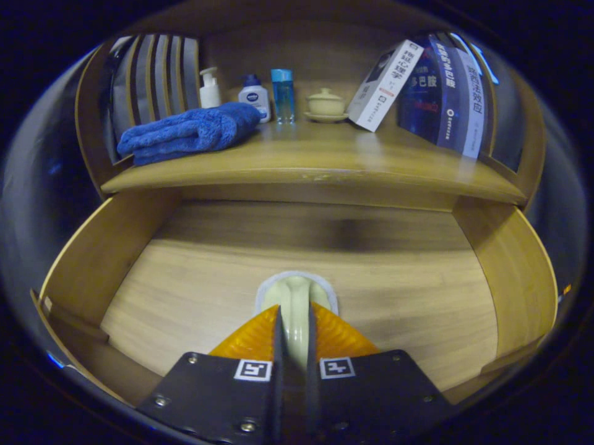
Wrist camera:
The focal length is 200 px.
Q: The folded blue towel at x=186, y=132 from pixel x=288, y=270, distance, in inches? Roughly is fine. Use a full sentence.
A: A straight line from the folded blue towel at x=186, y=132 to pixel x=288, y=270 would be 8 in long.
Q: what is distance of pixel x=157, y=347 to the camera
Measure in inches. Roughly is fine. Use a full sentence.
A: As far as I can tell, pixel x=157, y=347 is 5 in from the camera.
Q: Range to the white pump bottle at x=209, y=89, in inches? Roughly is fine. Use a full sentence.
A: In this image, the depth of the white pump bottle at x=209, y=89 is roughly 12 in.
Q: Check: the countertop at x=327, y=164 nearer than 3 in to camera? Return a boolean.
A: false
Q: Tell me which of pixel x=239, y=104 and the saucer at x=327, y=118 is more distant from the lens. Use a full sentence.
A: Of pixel x=239, y=104 and the saucer at x=327, y=118, the more remote from the camera is the saucer at x=327, y=118.
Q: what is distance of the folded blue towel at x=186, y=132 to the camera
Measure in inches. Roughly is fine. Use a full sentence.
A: In this image, the depth of the folded blue towel at x=186, y=132 is roughly 7 in.
